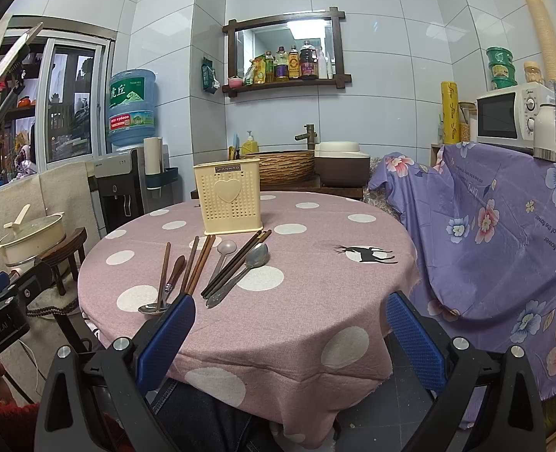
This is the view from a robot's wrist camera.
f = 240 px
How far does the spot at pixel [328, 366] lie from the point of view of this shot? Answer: 227 mm
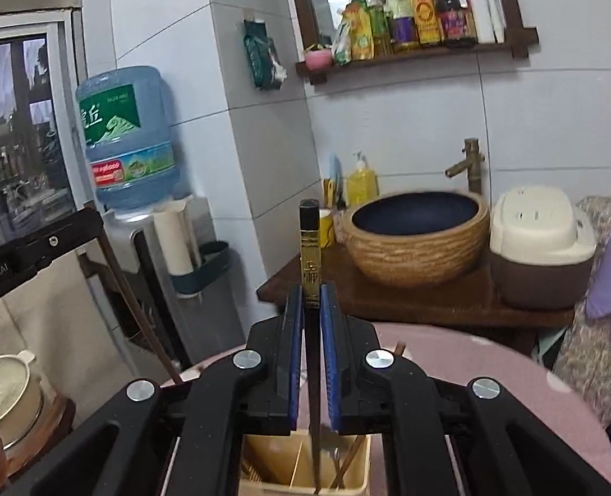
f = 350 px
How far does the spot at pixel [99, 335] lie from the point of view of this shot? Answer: 992 mm
